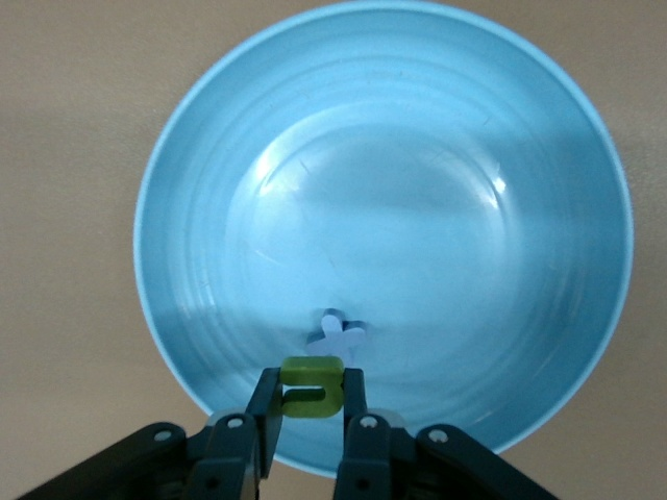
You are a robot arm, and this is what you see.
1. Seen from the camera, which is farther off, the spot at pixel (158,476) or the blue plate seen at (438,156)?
the blue plate seen at (438,156)
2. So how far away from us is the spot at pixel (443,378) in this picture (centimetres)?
19.4 centimetres
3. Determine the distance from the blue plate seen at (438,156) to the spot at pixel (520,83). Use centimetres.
4.1 centimetres
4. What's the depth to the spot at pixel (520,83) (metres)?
0.152 metres
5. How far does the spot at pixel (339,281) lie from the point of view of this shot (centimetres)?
18.7 centimetres
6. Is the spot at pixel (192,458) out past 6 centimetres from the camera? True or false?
true
